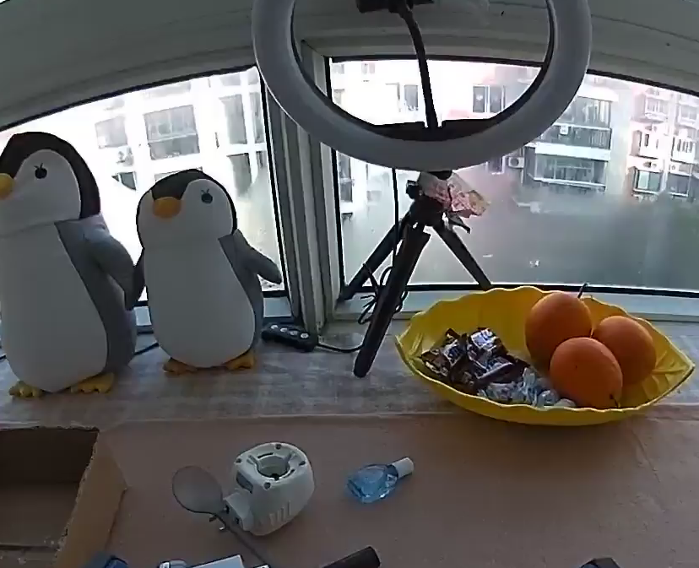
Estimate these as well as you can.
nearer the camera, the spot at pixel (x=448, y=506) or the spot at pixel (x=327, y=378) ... the spot at pixel (x=448, y=506)
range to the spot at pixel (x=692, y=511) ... 33.7cm
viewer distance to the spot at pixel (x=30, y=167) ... 47.5cm
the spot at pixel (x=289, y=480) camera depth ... 34.6cm
